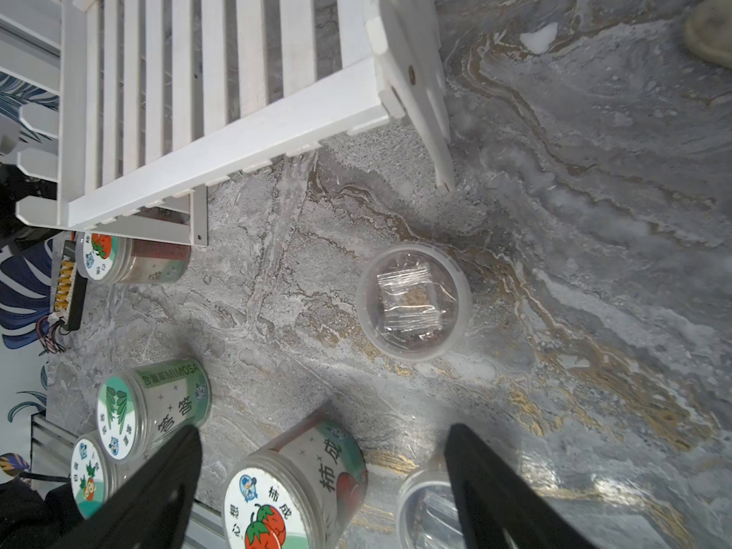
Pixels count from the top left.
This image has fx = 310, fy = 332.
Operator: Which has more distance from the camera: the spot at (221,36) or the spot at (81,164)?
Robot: The spot at (81,164).
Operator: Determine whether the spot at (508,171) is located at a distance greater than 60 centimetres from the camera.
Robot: No.
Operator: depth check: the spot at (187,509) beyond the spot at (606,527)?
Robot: No.
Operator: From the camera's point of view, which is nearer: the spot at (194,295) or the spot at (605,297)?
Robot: The spot at (605,297).
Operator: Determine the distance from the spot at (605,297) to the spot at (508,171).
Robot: 9.8 centimetres.
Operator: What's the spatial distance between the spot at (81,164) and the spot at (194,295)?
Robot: 17.4 centimetres.
